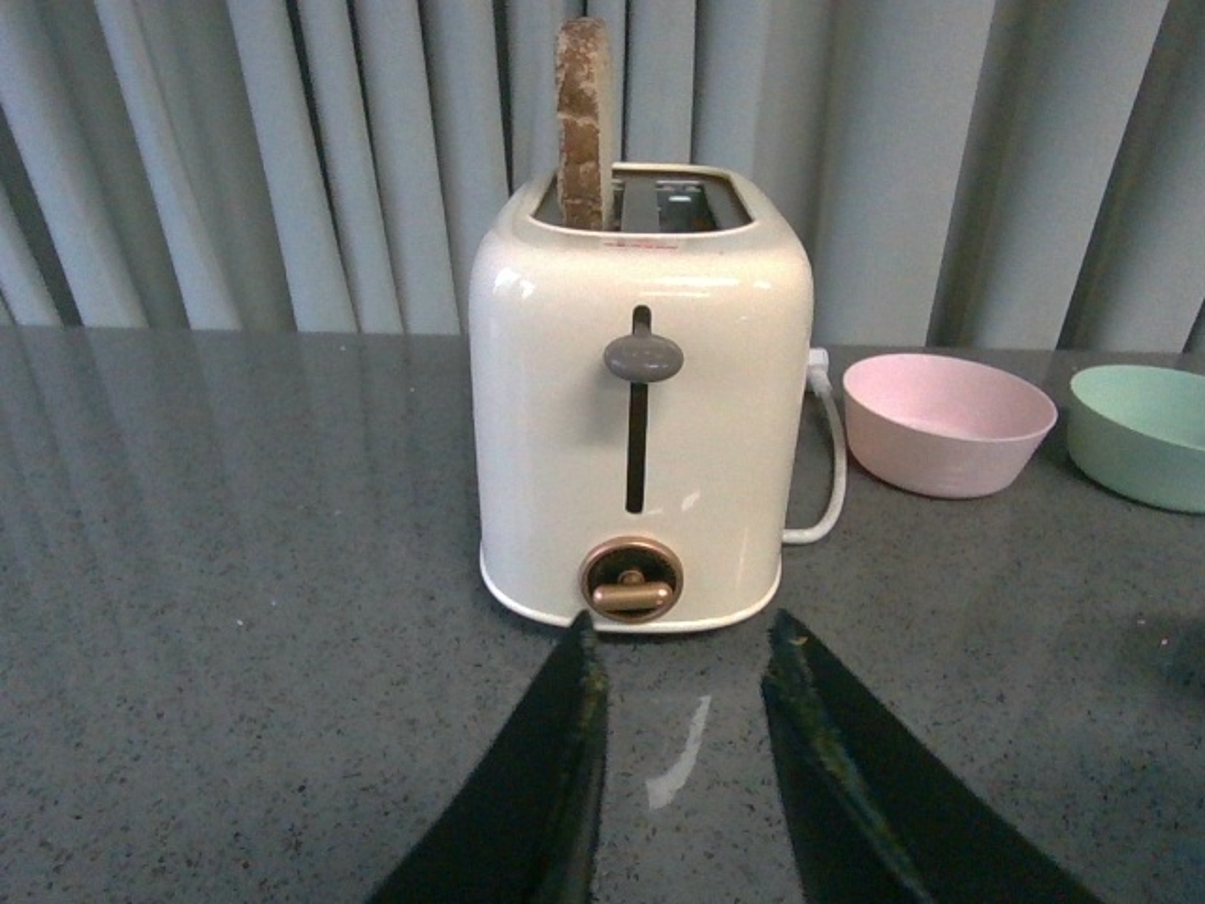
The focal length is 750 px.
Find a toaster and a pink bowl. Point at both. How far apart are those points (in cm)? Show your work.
Toaster: pixel (637, 347), depth ~ 22.2 cm
Pink bowl: pixel (964, 451), depth ~ 39.3 cm
Gap across the image ~ 18.2 cm
Depth gap = 39.3 - 22.2 = 17.1 cm
Straight-line distance = sqrt(gap across the image**2 + depth gap**2) = sqrt(18.2**2 + 17.1**2) = 25.0 cm
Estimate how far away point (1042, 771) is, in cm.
26.5
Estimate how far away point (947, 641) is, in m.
0.322
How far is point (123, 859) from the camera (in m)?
0.232
